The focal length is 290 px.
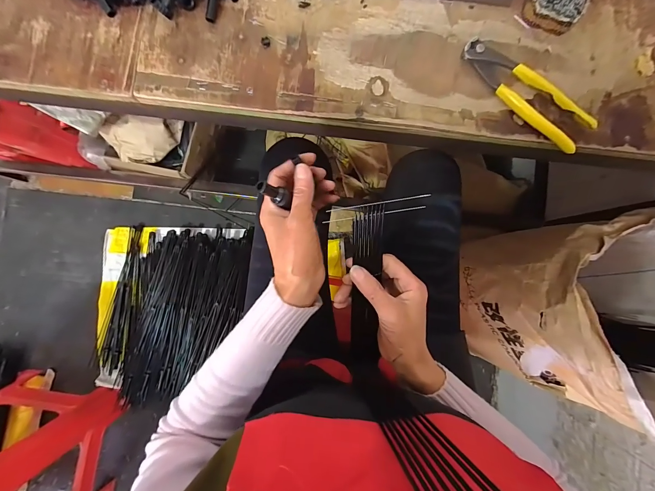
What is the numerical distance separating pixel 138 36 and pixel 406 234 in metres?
0.401

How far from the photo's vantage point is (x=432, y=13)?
0.344 metres

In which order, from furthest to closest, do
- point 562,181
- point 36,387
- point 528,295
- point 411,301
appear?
point 36,387 → point 562,181 → point 528,295 → point 411,301

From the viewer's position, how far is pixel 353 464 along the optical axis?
0.203 metres

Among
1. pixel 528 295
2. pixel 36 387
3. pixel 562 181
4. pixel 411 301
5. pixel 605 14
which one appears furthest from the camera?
pixel 36 387

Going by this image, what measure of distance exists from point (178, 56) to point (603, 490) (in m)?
1.111

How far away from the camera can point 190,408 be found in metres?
0.314

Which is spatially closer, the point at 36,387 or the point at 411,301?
the point at 411,301

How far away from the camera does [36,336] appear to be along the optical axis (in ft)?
3.296

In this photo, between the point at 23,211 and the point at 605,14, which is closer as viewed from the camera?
the point at 605,14

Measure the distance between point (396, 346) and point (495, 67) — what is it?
33.0cm

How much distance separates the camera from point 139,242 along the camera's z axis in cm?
103.2

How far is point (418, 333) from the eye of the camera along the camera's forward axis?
0.301m

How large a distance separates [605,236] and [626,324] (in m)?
0.273

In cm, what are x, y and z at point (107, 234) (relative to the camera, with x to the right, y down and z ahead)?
(-76.1, -3.7, 101.8)

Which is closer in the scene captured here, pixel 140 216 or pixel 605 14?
pixel 605 14

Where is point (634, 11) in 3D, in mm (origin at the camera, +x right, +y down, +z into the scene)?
(355, -271, 340)

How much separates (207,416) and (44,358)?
3.659 ft

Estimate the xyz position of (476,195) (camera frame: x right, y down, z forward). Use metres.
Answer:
(0.501, -0.169, 0.990)

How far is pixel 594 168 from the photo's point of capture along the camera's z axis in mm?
735

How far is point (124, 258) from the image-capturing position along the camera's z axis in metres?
1.032

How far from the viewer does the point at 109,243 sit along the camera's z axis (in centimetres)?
102.0

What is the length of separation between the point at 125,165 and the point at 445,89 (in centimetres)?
85.8
